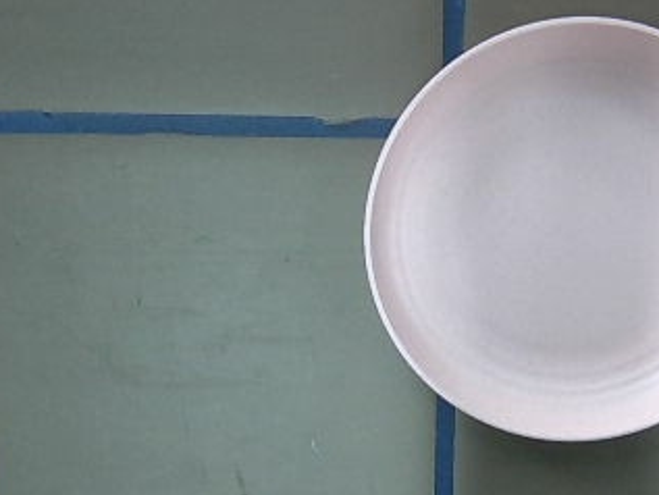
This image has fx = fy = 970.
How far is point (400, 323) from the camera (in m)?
0.458
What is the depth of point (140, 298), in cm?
47.7
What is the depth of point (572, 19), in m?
0.422
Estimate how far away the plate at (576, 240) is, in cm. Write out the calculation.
Actual size: about 19.7 cm
Edges: (578, 17), (578, 439)
Apparent size = 439 - 17 = 422 px
Depth = focal length * actual size / apparent size = 970 * 19.7 / 422 = 45.3 cm
